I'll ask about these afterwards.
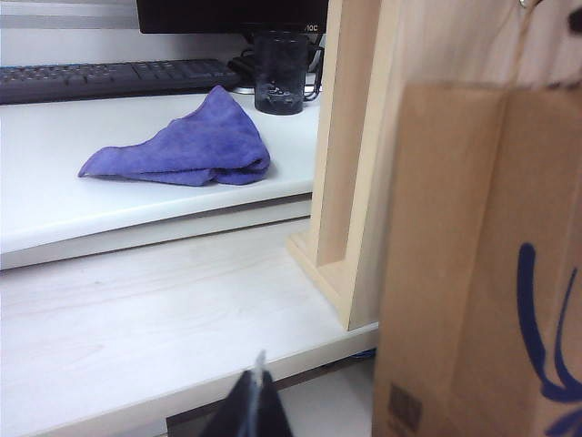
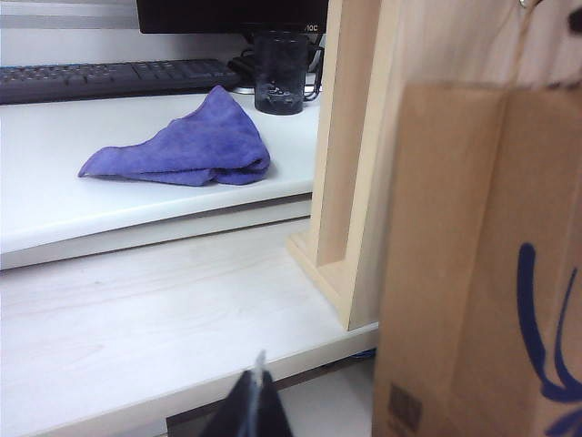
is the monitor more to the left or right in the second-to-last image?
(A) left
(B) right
(A)

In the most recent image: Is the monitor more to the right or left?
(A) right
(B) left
(B)

